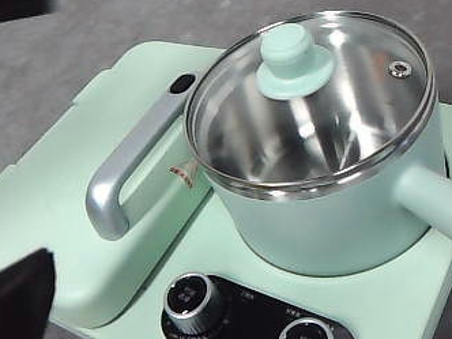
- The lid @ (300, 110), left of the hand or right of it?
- Right
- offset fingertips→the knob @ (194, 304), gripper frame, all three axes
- Left 0.04 metres, down 0.17 metres, forward 0.21 metres
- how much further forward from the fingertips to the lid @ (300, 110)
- ~0.23 metres
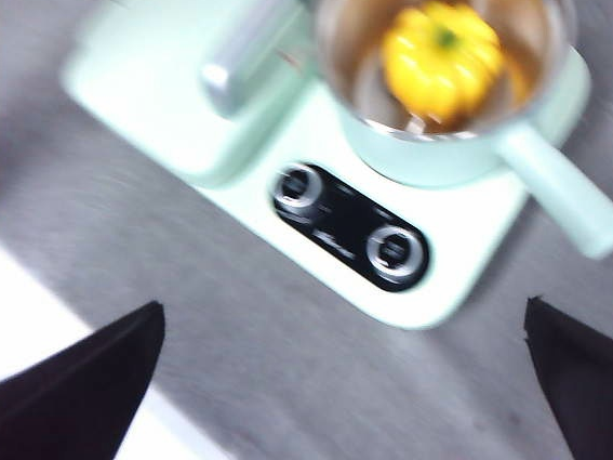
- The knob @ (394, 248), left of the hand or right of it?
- Right
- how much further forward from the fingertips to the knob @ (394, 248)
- ~0.19 metres
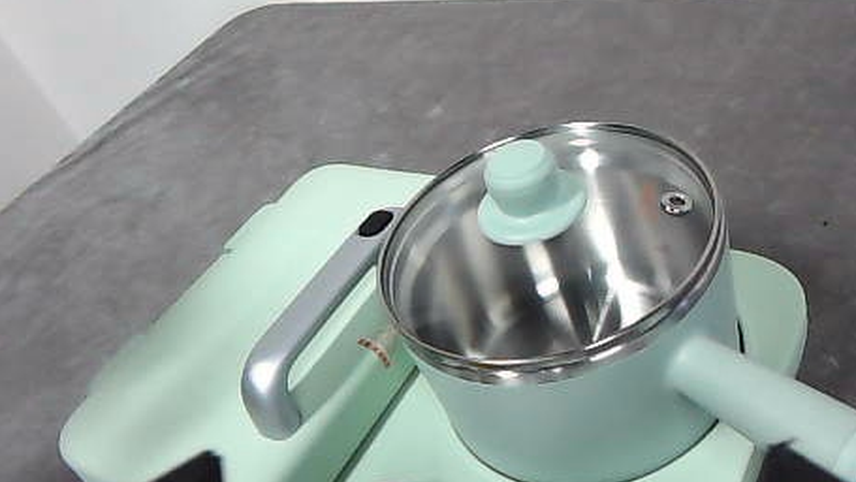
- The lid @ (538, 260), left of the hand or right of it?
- Right
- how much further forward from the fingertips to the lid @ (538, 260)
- ~0.23 metres
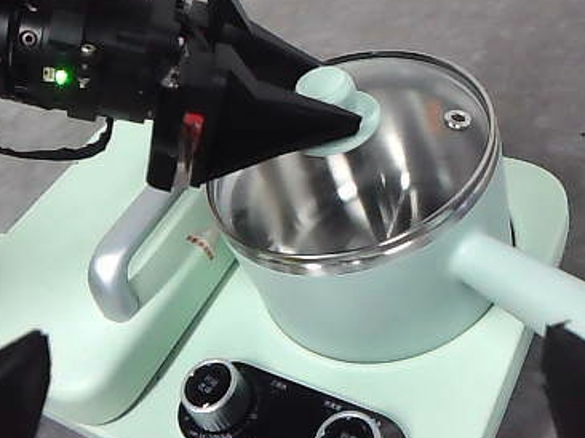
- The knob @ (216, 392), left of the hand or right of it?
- Left
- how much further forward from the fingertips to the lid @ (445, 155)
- ~0.23 metres
